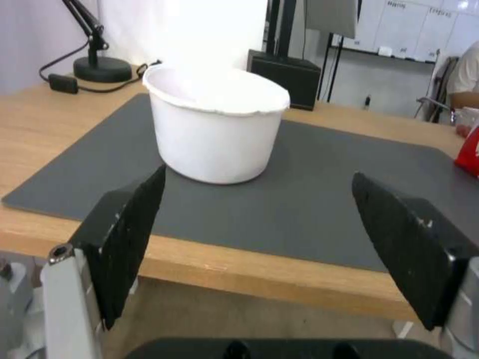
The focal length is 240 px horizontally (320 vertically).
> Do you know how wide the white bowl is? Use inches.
7.4 inches
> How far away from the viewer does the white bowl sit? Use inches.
12.6 inches
